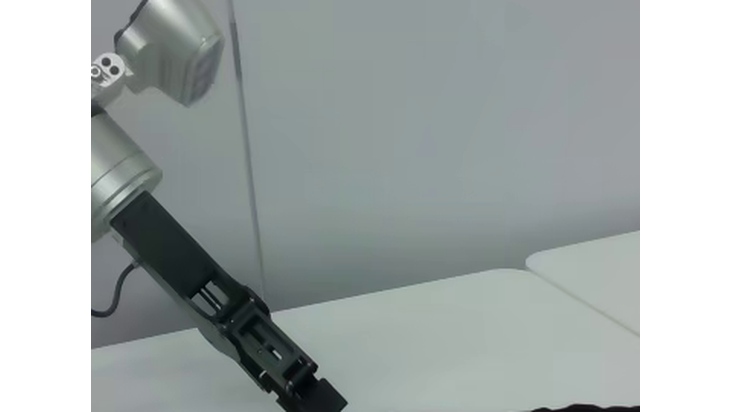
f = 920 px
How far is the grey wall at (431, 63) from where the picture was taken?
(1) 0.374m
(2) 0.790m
2
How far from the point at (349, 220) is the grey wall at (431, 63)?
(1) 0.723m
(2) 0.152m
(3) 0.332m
2
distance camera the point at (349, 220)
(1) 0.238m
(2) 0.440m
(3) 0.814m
3
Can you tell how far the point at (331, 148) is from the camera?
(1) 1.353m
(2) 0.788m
2
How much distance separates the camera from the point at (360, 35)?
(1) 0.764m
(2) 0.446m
1
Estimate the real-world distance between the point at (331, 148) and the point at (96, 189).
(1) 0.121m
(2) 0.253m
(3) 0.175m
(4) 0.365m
4
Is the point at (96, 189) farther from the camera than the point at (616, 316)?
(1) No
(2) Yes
1
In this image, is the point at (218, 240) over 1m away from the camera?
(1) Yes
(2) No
2
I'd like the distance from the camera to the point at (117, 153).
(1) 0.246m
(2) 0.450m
2
